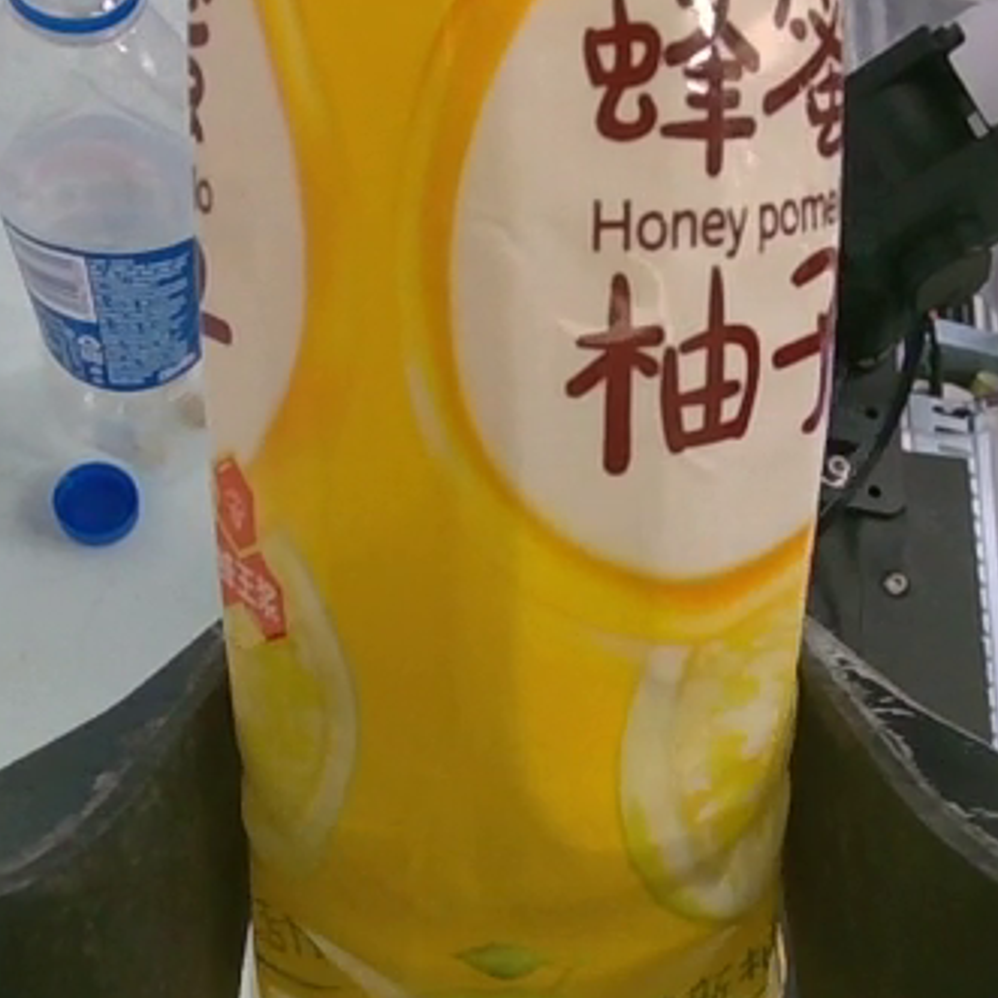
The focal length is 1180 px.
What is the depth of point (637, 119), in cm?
8.2
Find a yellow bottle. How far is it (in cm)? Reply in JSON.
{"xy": [520, 34], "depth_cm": 7.9}
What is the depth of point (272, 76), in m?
0.08
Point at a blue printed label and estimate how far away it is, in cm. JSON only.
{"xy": [119, 315], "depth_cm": 35.9}
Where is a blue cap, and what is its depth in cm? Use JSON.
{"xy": [97, 502], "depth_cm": 43.9}
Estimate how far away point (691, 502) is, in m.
0.09
